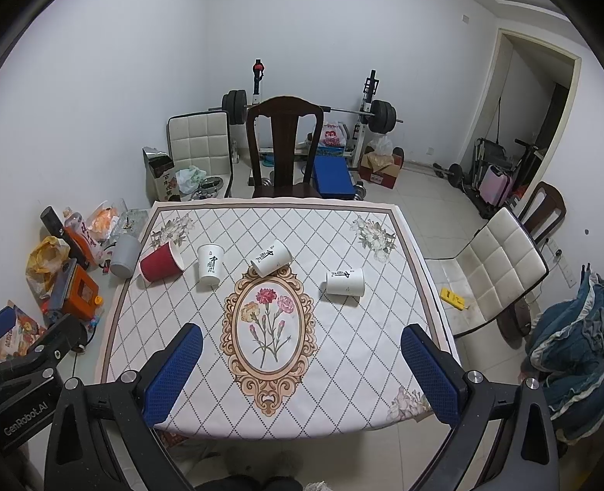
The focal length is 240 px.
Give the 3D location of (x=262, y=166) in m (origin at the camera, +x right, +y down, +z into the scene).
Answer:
(-0.395, -0.788, 2.269)

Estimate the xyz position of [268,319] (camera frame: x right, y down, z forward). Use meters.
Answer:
(-0.077, 0.171, 0.531)

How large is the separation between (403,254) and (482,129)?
2.921 metres

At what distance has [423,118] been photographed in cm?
219.7

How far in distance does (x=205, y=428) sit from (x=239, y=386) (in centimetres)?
12.5

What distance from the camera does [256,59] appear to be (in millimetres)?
1529

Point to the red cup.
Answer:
[159,262]

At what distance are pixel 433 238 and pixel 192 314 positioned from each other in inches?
77.26

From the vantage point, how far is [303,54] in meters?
1.655

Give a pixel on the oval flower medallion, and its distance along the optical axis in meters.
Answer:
(269, 327), 0.518 meters

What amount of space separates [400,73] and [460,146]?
4.427 feet

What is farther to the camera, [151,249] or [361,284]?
[151,249]

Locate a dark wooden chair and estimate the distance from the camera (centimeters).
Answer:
(284, 149), 129.0 centimeters

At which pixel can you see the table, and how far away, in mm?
[384,416], 390 mm

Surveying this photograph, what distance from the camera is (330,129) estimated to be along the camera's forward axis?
201.4cm

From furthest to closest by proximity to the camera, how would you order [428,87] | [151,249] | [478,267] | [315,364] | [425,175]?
[425,175]
[428,87]
[478,267]
[151,249]
[315,364]

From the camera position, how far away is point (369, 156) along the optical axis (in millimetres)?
2152

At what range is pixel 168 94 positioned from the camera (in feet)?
3.620

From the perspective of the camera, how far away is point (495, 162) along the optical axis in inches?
82.94

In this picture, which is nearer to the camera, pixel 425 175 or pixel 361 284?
pixel 361 284

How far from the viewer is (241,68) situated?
1.694 m
